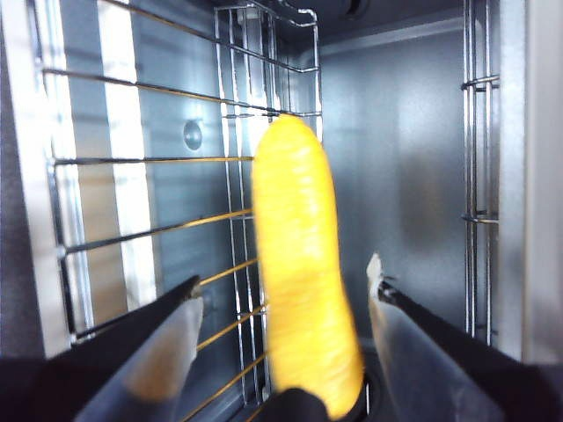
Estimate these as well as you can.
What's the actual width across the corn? about 2.6cm
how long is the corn about 9.3cm
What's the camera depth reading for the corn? about 12.8cm
